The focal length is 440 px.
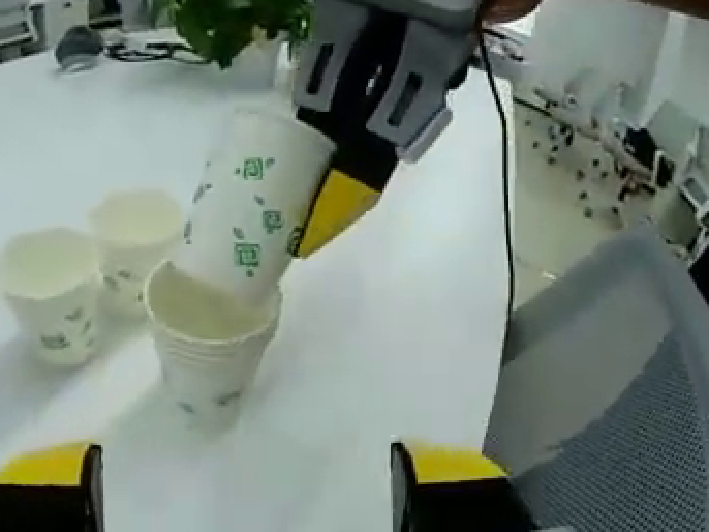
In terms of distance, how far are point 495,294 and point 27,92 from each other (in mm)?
877

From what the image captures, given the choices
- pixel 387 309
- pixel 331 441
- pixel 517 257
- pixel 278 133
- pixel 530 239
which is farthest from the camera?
pixel 530 239

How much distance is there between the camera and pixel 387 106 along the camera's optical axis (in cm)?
18.6

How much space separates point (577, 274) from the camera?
1.357 ft

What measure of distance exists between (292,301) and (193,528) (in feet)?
0.699

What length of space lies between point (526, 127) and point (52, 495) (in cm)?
496.6

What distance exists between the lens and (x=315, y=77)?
194mm

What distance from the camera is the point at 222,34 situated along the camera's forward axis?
72.2 centimetres

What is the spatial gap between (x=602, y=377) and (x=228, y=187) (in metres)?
0.344

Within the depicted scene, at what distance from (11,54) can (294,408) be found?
10.359ft

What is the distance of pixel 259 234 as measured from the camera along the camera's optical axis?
19.0 cm

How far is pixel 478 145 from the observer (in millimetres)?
857

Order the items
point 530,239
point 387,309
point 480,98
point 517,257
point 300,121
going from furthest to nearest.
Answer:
point 530,239, point 517,257, point 480,98, point 387,309, point 300,121

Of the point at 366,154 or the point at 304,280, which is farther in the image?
the point at 304,280

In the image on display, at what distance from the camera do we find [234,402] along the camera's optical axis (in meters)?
0.258

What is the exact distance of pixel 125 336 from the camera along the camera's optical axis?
299mm

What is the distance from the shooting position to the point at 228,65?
0.781 m

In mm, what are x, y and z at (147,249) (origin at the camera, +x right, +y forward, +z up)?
(-137, 269, 11)

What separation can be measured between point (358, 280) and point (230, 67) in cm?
61.1

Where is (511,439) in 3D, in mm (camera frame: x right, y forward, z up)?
(155, 371, -159)

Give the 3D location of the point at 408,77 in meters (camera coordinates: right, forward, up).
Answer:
(0.027, 0.183, 0.083)

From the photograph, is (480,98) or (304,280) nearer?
(304,280)

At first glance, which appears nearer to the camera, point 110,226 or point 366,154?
point 366,154
